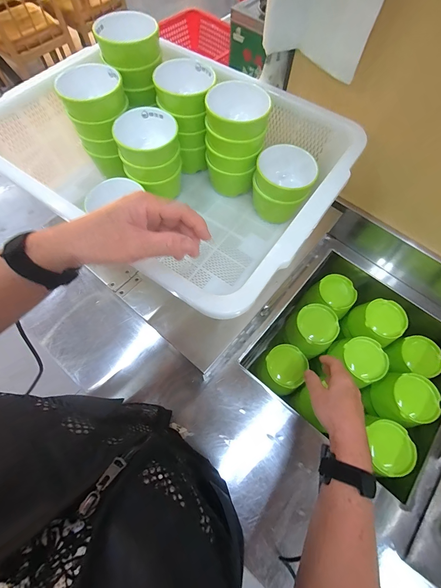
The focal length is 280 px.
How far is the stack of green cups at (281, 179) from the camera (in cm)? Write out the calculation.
Edges: (283, 144), (283, 223)
True size: about 15.2 cm
Size in pixels = 223 - 144 = 79 px
Depth = focal length * true size / size in pixels = 280 * 15.2 / 79 = 53.9 cm
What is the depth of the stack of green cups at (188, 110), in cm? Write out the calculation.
Edges: (179, 57), (199, 171)
True size: about 22.8 cm
Size in pixels = sqrt((199 - 179)^2 + (171 - 57)^2) = 116 px
Depth = focal length * true size / size in pixels = 280 * 22.8 / 116 = 55.0 cm
